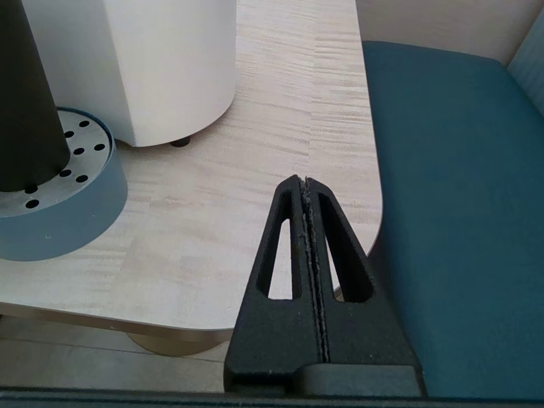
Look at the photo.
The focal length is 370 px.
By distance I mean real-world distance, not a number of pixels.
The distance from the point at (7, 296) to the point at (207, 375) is 78cm.
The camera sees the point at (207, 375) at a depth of 91cm.
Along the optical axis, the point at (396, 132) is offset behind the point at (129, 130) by 60cm.
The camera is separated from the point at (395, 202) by 75cm.
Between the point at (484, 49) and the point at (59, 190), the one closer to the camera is the point at (59, 190).
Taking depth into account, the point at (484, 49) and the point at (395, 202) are 88cm apart.
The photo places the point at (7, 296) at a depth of 23cm.
